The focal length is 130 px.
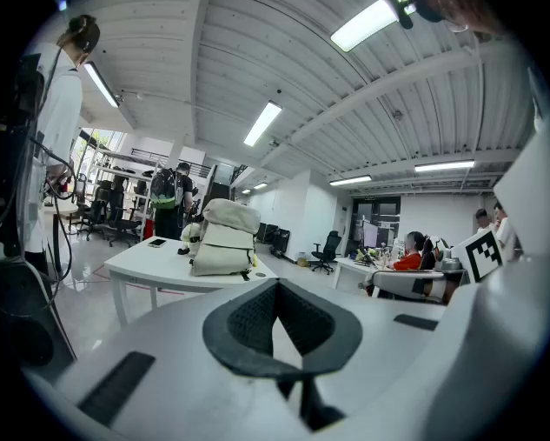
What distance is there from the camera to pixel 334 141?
228.7cm

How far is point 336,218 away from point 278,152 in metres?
3.056

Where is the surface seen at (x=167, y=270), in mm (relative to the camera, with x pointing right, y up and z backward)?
(-445, -210, -436)

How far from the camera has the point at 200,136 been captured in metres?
2.808

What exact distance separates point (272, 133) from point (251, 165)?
56.58 inches

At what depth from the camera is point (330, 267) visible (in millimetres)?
3412

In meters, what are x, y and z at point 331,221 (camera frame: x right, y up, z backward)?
(1.940, -0.038, -4.287)

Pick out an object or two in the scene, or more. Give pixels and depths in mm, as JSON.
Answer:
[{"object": "bag", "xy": [224, 244], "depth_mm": 545}]

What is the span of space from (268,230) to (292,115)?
3.312 m

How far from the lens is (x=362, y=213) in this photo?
460.6 centimetres

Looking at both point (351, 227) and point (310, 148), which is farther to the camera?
point (351, 227)

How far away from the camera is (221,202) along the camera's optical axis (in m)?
0.590

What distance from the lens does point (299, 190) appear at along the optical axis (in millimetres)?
3957

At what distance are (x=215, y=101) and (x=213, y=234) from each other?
8.178 ft

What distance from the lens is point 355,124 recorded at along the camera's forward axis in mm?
1662

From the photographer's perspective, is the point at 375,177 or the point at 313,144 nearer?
the point at 313,144

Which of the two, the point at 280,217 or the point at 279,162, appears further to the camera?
the point at 280,217

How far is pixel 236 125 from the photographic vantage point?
7.643 ft
